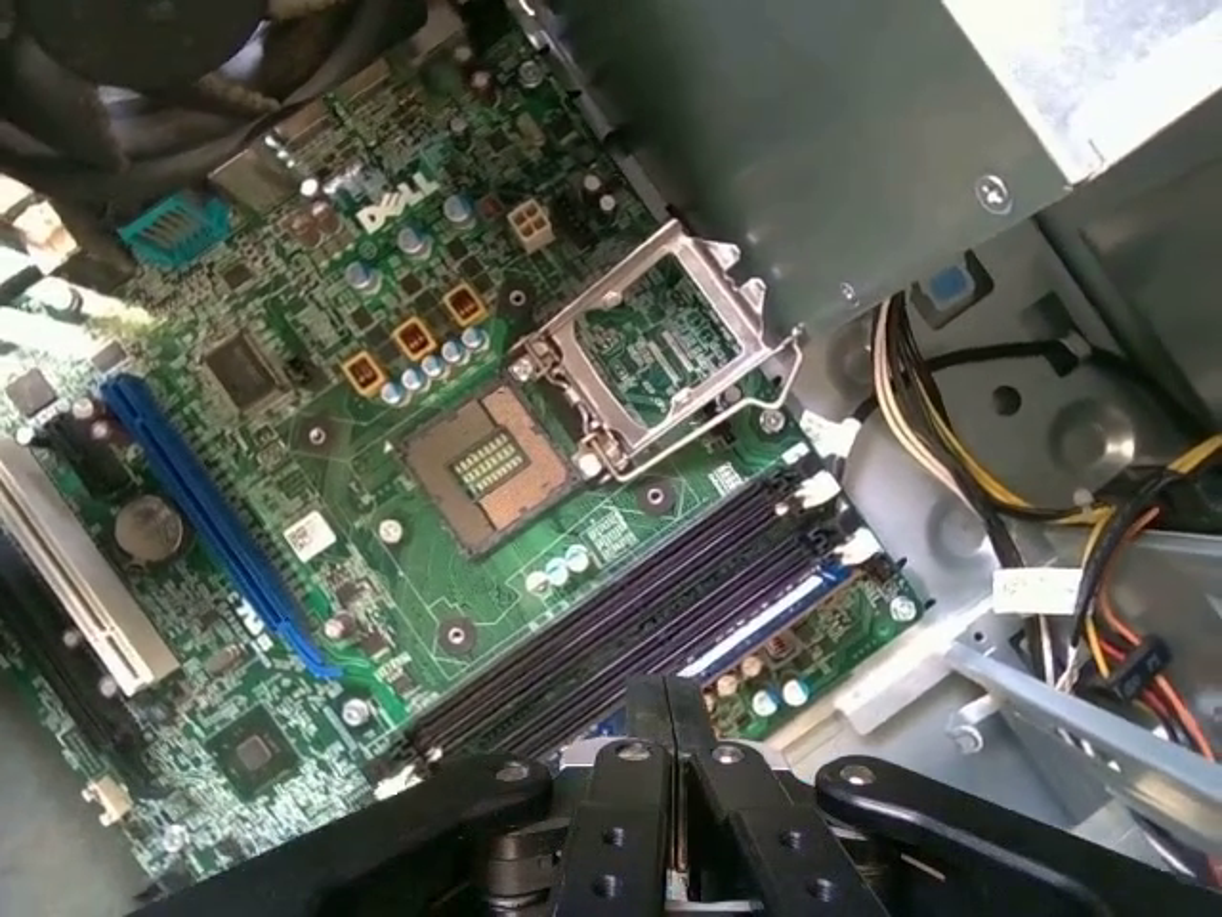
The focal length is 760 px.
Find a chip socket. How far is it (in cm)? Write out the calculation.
Location: (485, 463)
Opposite edges: (453, 414), (526, 521)
Size in the image = √((526 − 453)² + (521 − 414)²) = 130 px
Physical size ≈ 4.0 cm
Depth = focal length × physical size / size in the image = 760 × 4.0 / 130 = 23.4 cm
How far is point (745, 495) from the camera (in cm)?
23.0
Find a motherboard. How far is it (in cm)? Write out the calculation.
Location: (337, 516)
Opposite edges: (57, 739), (735, 286)
Size in the image = √((735 − 57)² + (739 − 286)²) = 815 px
Physical size ≈ 24.7 cm
Depth = focal length × physical size / size in the image = 760 × 24.7 / 815 = 23.0 cm
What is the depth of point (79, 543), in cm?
22.3
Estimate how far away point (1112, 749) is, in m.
0.16
